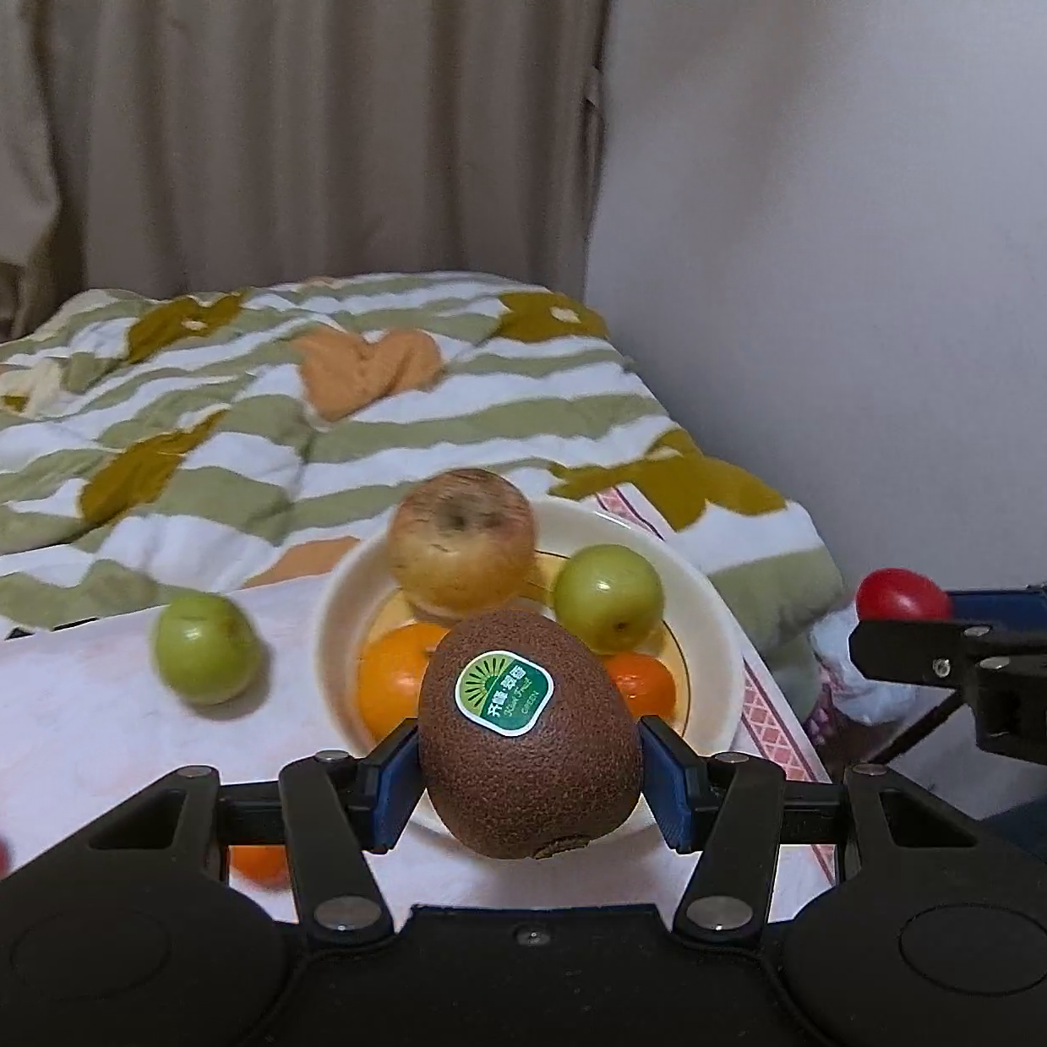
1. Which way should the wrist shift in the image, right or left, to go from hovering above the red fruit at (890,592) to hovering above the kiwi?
Left.
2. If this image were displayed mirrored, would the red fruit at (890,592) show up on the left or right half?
Left.
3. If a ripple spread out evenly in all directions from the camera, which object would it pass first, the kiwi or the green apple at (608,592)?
The kiwi.
